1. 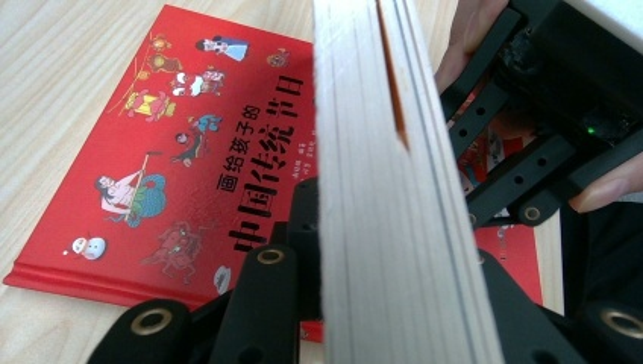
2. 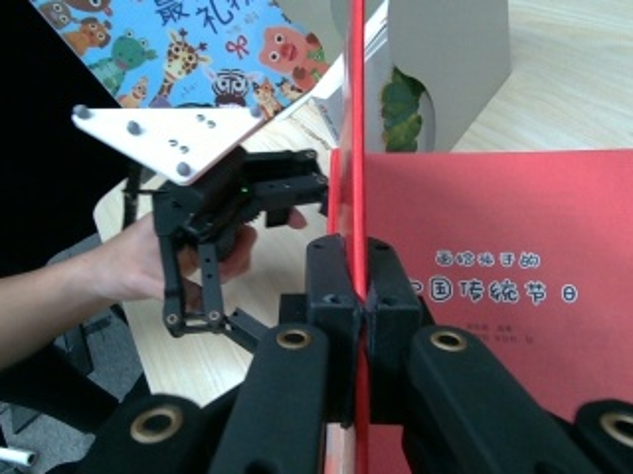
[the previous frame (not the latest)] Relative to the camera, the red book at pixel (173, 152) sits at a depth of 16.8 cm.
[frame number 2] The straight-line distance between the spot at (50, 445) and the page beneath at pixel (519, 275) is 130.8 cm.
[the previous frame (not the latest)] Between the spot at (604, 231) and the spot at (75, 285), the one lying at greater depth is the spot at (604, 231).
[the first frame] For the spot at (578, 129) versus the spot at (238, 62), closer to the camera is the spot at (578, 129).
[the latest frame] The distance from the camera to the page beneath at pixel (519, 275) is 22.0 cm.
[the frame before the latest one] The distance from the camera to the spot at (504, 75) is 12.5 cm.
